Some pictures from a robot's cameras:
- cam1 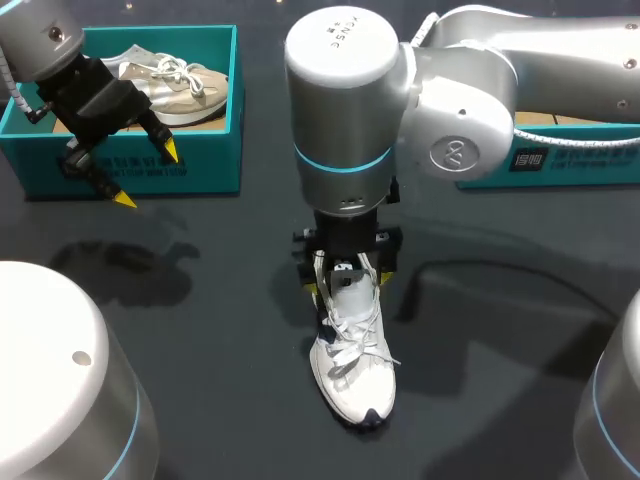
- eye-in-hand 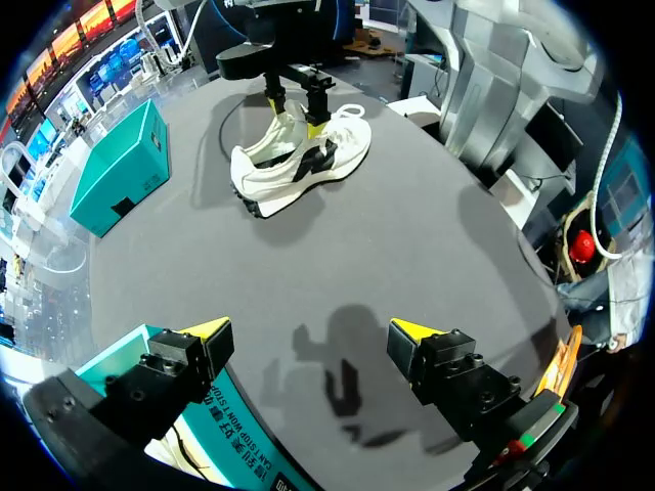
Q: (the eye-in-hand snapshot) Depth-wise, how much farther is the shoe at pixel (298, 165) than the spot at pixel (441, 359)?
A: 25.1 centimeters
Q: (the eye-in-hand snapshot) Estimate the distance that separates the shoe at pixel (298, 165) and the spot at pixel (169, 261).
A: 29.9 centimeters
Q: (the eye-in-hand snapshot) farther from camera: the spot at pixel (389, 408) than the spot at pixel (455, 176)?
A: no
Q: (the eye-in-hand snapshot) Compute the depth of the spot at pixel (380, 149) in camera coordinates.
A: 42.0 centimeters
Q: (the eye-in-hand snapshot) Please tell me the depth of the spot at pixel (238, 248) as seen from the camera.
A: 34.5 centimeters
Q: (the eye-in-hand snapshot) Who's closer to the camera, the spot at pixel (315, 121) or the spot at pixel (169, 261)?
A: the spot at pixel (315, 121)
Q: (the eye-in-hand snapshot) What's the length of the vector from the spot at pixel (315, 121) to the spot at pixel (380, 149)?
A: 23.0 centimeters
